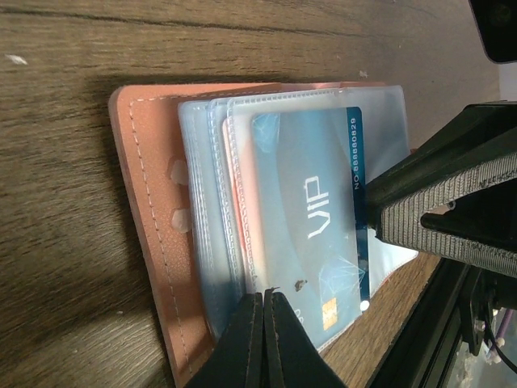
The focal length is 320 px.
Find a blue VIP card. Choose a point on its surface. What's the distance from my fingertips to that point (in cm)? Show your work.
Where the fingertips would meet: at (263, 312), depth: about 9.5 cm
Blue VIP card: at (308, 151), depth: about 10.3 cm
Forward = object depth - fingertip depth = 10.3 - 9.5 = 0.8 cm
Right of the fingertips: about 1.4 cm
Down from the fingertips: about -4.9 cm
Distance = sqrt(forward^2 + right^2 + down^2) = sqrt(0.8^2 + 1.4^2 + (-4.9)^2) = 5.2 cm
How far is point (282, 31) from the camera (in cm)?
12.1
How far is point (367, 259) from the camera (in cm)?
13.3
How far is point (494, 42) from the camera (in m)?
0.136
